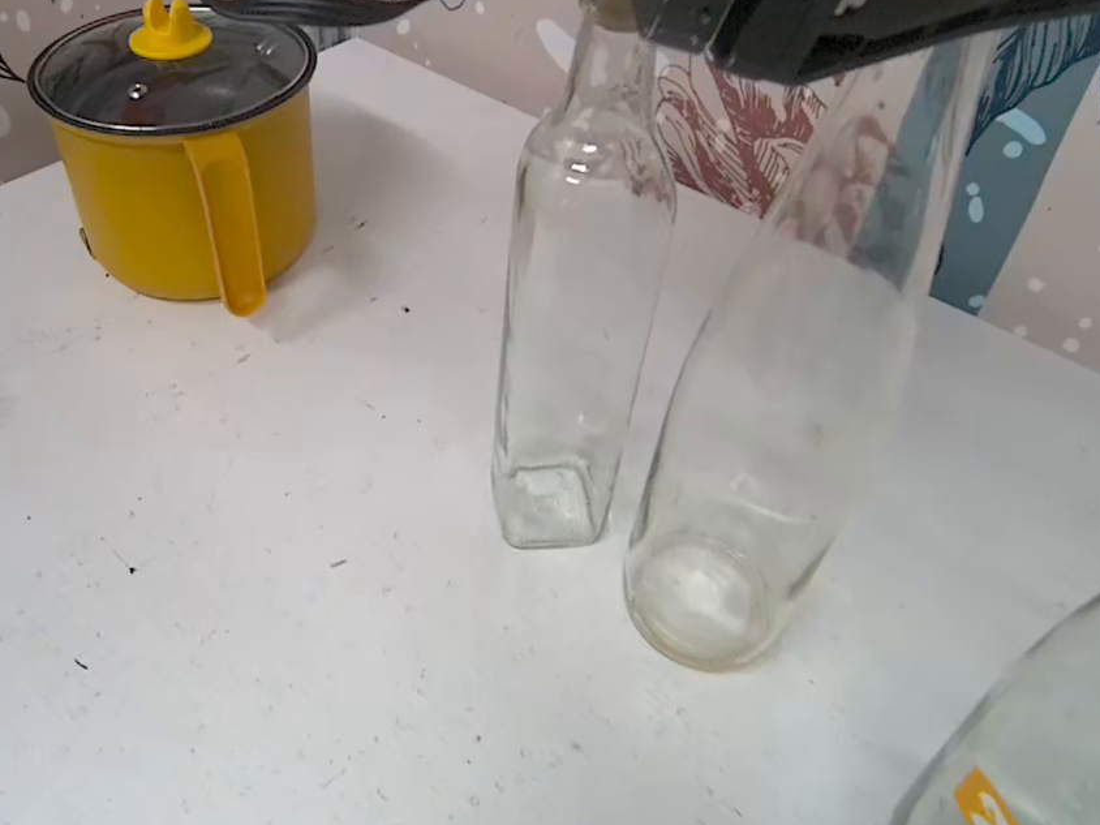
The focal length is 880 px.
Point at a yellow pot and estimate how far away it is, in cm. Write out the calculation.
Position in the image: (180, 110)
Opposite edges: (61, 156), (311, 158)
Size in pixels = sqrt((311 - 61)**2 + (158 - 156)**2) = 250 px
Real size ~ 14.6 cm
Depth = focal length * real size / size in pixels = 880 * 14.6 / 250 = 51.4 cm
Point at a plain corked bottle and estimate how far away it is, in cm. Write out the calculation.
Position in the image: (597, 196)
Opposite edges: (511, 236), (669, 250)
Size in pixels = sqrt((669 - 511)**2 + (250 - 236)**2) = 159 px
Real size ~ 6.1 cm
Depth = focal length * real size / size in pixels = 880 * 6.1 / 159 = 33.8 cm
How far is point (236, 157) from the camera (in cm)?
48.2
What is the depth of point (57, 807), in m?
0.353
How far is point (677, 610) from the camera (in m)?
0.375
